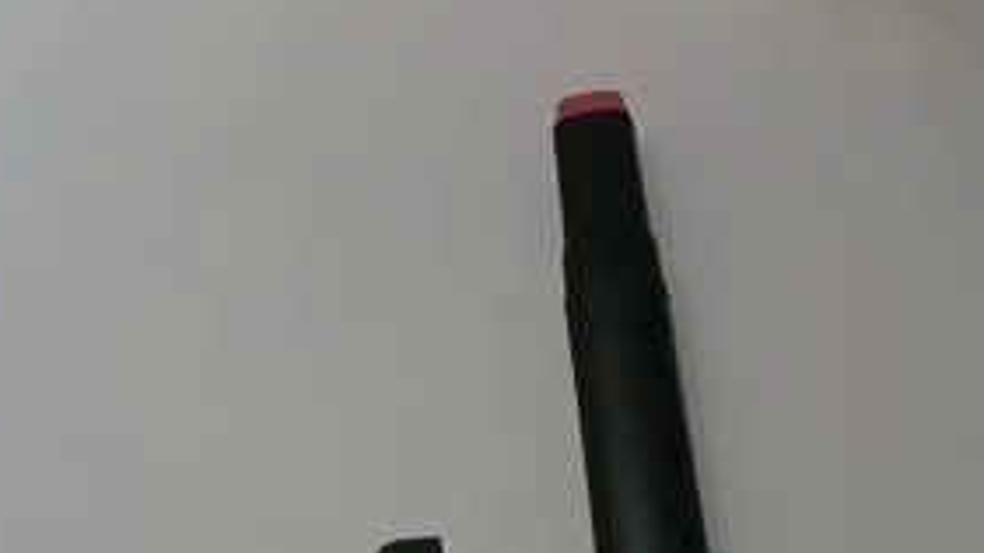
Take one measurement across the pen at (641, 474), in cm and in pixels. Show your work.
Actual size: about 1.4 cm
Edge pixels: (586, 481), (693, 468)
Size in pixels = sqrt((693 - 586)^2 + (481 - 468)^2) = 108 px
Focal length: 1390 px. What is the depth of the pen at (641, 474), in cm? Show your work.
Depth = focal length * actual size / size in pixels = 1390 * 1.4 / 108 = 18.0 cm
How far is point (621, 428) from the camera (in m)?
0.184
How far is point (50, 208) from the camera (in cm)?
23.1
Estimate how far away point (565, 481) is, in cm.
19.7
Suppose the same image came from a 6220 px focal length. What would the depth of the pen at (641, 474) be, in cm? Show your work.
Depth = focal length * actual size / size in pixels = 6220 * 1.4 / 108 = 80.6 cm
